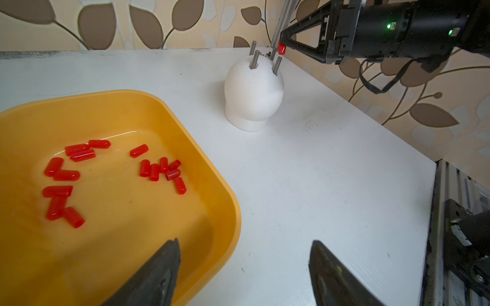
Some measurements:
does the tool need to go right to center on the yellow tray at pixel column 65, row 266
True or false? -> False.
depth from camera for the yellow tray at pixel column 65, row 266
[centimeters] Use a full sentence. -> Measured from the camera, the yellow tray at pixel column 65, row 266 is 15.9 cm away.
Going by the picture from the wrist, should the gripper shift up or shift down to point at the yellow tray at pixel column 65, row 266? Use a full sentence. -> Pointing the TCP at the yellow tray at pixel column 65, row 266 means moving it in the image down.
